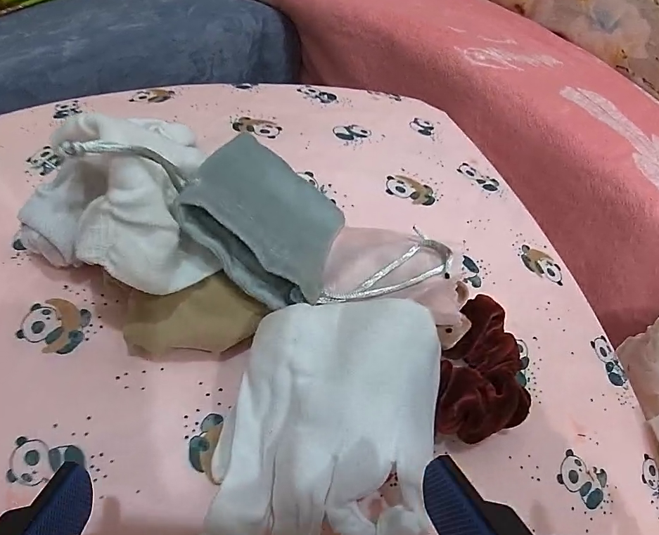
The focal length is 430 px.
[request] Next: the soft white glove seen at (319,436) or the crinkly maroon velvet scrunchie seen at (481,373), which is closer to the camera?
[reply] the soft white glove
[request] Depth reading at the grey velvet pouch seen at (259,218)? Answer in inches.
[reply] 7.2 inches
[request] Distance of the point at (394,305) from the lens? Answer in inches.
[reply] 5.7 inches
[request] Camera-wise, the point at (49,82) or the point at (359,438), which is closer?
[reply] the point at (359,438)
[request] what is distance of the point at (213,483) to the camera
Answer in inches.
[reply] 5.5 inches
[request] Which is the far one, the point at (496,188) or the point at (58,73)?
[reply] the point at (58,73)
